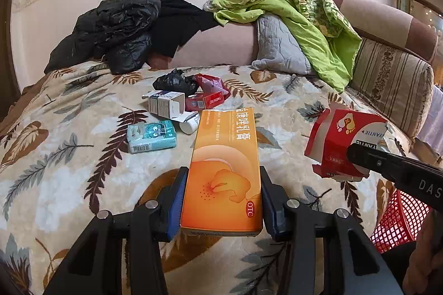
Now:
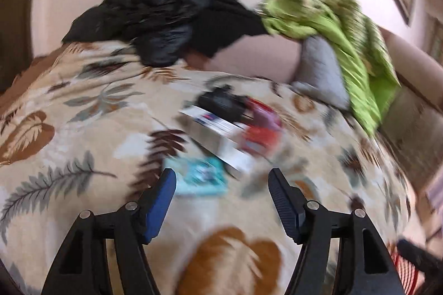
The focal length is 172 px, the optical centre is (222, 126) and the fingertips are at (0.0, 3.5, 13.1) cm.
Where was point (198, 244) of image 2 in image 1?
[151, 181]
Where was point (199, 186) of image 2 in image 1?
[153, 140]
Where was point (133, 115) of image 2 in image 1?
[106, 105]
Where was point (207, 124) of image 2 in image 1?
[159, 96]
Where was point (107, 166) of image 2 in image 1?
[87, 140]
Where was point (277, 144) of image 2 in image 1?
[224, 102]
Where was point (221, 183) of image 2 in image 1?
[172, 136]
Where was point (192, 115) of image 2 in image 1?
[149, 95]
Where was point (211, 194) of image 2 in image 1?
[164, 145]
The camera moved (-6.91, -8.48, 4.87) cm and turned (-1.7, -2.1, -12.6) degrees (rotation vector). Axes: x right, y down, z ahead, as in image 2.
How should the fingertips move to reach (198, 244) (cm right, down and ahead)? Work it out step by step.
Match in image 1: (151, 181)
Lens distortion: too large to triangulate
Depth: about 15.6 cm
Right of the camera: about -2.7 cm
Down from the camera: about 13.1 cm
Offset = (right, down, depth) - fingertips = (-2.7, 13.1, 15.6) - (0.0, 3.5, 13.1) = (-2.7, 9.6, 2.5) cm
Between the fingers? no
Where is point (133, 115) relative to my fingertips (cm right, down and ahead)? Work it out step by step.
Match in image 1: (106, 105)
Lens distortion: too large to triangulate
Depth: about 25.7 cm
Right of the camera: about -14.8 cm
Down from the camera: about -1.8 cm
Offset = (right, down, depth) - fingertips = (-14.8, -1.8, 25.7) - (0.0, 3.5, 13.1) = (-14.8, -5.3, 12.6) cm
Between the fingers? no
